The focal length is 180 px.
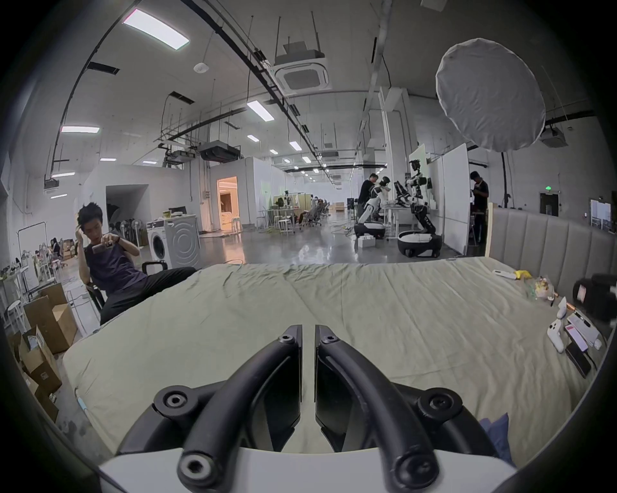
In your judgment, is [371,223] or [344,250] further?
[371,223]

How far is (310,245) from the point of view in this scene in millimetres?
4003

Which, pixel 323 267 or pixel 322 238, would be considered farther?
pixel 322 238

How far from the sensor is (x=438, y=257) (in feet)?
7.860

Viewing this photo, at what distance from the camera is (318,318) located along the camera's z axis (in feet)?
1.796

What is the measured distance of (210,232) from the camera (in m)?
6.637

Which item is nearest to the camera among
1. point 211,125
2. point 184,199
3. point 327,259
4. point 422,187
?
point 422,187

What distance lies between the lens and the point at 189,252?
2250 mm

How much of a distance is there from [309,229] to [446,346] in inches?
224.80

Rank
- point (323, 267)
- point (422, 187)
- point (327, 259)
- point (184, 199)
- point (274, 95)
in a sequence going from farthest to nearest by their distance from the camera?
1. point (184, 199)
2. point (274, 95)
3. point (327, 259)
4. point (422, 187)
5. point (323, 267)

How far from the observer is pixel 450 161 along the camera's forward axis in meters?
2.318

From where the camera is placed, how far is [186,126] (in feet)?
15.734

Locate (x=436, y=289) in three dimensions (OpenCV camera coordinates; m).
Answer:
(0.537, 0.175, 0.638)

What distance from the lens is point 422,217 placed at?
246.2cm

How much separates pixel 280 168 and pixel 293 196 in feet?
5.544

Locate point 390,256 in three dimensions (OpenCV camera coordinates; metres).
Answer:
(1.288, 0.149, 2.691)

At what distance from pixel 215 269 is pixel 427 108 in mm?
8360

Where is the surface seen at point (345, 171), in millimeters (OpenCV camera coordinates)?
(1514, -3114, 6965)

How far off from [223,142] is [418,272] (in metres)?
7.286

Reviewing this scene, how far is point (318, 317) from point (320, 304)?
0.272ft

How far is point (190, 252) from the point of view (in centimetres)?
226.0

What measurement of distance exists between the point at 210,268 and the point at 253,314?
0.690 m
